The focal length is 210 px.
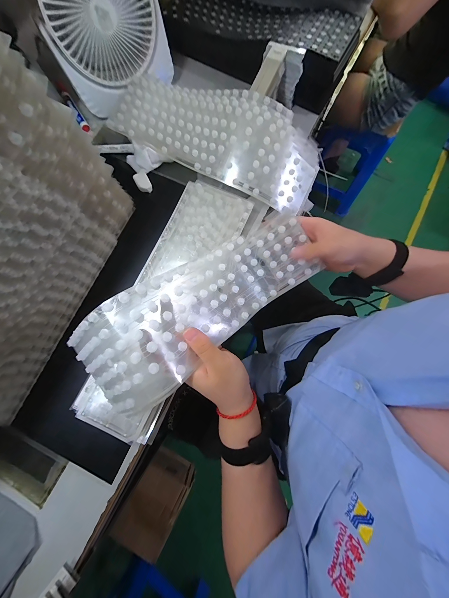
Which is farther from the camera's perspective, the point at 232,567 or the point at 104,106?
the point at 104,106

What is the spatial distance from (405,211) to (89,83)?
1.872 m

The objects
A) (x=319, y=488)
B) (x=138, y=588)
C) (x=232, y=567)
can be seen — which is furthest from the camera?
(x=138, y=588)

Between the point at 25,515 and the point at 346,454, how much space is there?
43.5 cm

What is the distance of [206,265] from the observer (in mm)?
299

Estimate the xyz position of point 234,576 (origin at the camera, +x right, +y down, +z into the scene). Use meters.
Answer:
(0.012, 0.342, 0.264)

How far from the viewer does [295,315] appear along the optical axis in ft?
2.005

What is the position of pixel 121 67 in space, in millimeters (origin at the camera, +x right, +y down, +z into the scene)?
(-189, -424, 394)

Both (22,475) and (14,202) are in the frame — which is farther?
(22,475)

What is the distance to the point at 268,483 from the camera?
296mm

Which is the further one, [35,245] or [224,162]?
[224,162]

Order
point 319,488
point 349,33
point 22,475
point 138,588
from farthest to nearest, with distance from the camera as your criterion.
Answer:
point 138,588 → point 349,33 → point 22,475 → point 319,488

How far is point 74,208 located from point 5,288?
0.125 metres

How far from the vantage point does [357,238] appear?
1.013ft

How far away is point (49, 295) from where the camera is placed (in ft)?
1.008

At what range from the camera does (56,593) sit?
254 mm

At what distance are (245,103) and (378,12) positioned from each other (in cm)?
55.5

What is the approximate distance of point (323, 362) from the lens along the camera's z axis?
0.299 m

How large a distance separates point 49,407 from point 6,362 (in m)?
0.138

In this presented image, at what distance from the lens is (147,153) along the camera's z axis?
0.393m

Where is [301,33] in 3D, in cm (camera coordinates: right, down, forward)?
(13.6, -46.9, 37.9)

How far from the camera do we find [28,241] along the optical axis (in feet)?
0.802

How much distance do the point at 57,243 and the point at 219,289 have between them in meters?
0.220
